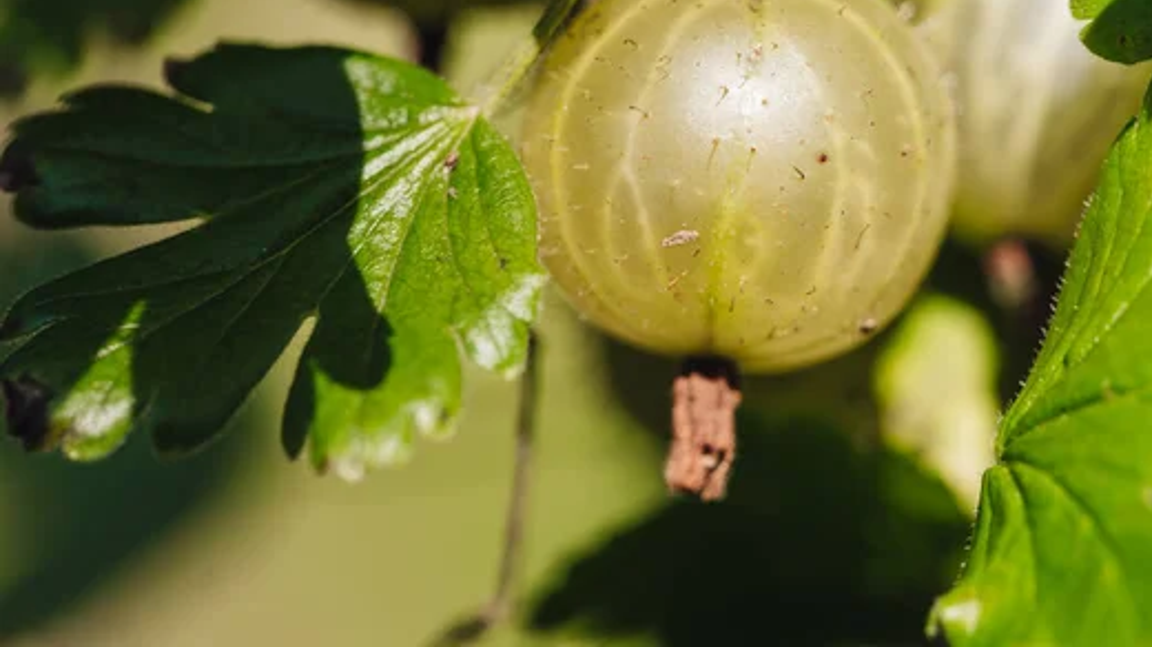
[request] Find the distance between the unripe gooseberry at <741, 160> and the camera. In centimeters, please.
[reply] 8.5 cm.
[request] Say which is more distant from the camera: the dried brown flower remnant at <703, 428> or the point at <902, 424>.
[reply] The point at <902, 424>.
